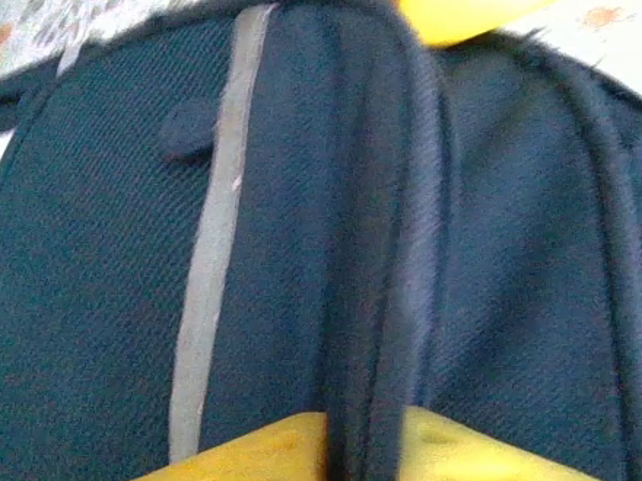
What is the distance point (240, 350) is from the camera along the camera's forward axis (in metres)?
0.114

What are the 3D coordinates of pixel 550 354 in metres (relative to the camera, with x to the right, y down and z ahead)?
(0.041, 0.020, 0.100)

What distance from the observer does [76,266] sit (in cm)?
14.5

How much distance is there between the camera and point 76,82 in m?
0.165

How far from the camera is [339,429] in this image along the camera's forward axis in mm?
85

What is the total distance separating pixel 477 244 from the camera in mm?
109

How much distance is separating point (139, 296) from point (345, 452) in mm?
71

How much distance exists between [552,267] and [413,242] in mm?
38

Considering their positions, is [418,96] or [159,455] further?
[159,455]

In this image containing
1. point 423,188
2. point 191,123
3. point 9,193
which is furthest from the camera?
point 9,193

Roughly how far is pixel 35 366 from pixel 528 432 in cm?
11.5

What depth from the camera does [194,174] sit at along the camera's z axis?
134 millimetres

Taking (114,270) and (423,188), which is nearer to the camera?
(423,188)

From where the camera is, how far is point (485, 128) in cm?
12.1

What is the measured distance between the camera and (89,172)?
0.151m

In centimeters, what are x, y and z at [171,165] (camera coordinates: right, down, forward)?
(-3.6, -1.8, 13.8)

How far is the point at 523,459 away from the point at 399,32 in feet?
0.243

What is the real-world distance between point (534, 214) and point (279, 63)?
0.209 ft

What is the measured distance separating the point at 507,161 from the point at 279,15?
6.2 cm

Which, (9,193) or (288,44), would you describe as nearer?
(288,44)

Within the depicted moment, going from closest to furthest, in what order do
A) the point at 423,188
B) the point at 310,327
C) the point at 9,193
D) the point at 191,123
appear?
1. the point at 423,188
2. the point at 310,327
3. the point at 191,123
4. the point at 9,193

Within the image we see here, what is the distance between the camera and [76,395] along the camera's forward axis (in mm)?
134

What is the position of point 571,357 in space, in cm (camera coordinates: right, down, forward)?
(4.4, 2.1, 9.9)
